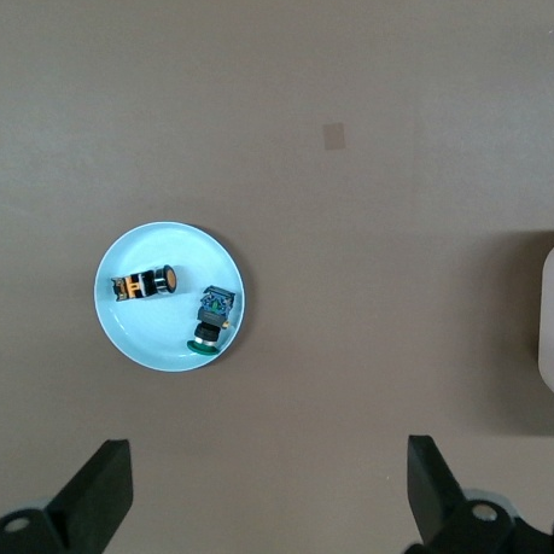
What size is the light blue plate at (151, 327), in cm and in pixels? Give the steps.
Actual size: about 18.4 cm
Edges: (115, 243), (222, 350)
Size in pixels = sqrt((222 - 115)^2 + (350 - 243)^2) = 151 px
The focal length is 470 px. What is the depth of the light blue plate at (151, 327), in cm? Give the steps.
Distance from the camera = focal length * actual size / size in pixels = 470 * 18.4 / 151 = 57.3 cm
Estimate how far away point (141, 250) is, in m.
0.574
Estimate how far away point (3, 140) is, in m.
0.566
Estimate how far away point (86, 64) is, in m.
0.547
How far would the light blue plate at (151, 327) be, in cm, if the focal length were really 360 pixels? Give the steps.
Distance from the camera = focal length * actual size / size in pixels = 360 * 18.4 / 151 = 43.9 cm
